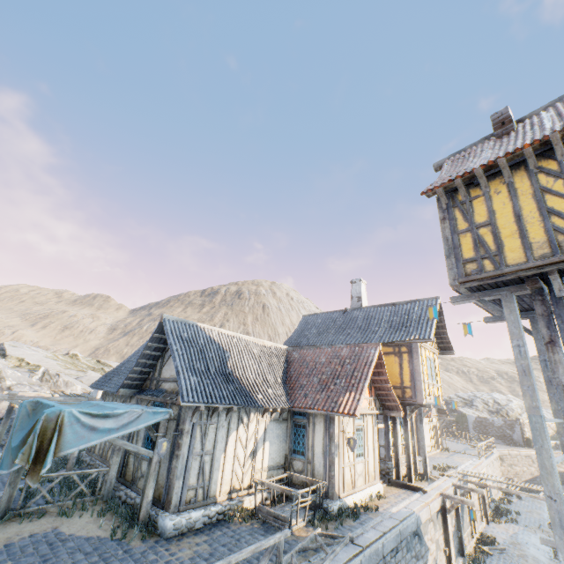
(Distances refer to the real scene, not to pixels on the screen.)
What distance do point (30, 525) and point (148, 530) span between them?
315 cm

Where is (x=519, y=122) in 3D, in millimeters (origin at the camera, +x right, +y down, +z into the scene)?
(7902, -5292, 9383)

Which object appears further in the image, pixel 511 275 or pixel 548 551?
pixel 548 551

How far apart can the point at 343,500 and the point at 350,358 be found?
17.7ft

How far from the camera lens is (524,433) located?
114 ft

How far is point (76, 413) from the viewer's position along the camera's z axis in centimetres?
729

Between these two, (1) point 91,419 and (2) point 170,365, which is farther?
(2) point 170,365

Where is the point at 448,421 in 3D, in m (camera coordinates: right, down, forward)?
(23.56, 19.70, 39.78)

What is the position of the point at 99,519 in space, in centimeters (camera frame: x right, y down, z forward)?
(-545, 708, 841)

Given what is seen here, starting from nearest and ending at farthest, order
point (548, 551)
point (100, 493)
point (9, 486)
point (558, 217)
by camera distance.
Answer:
point (558, 217), point (9, 486), point (100, 493), point (548, 551)

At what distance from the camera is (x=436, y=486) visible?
14.1 m

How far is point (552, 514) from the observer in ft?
18.5

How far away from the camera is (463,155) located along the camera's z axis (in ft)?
33.7

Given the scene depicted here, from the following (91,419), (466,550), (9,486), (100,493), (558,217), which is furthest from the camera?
(466,550)

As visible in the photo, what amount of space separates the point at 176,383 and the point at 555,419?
11.4 metres

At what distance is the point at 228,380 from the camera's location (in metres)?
10.9

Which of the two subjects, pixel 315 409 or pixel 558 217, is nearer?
pixel 558 217

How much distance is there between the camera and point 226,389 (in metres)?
10.3

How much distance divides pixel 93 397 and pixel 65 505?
4.72 metres

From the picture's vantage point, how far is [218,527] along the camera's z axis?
27.9ft

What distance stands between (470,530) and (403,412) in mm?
9499

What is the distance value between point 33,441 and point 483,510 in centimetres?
2618

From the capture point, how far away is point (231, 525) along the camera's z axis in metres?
8.68
